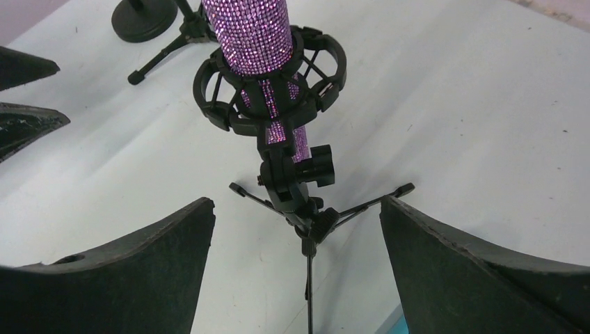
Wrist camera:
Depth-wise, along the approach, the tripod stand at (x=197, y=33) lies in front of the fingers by 33.2 cm.
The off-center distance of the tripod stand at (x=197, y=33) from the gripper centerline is 14.0 cm left.
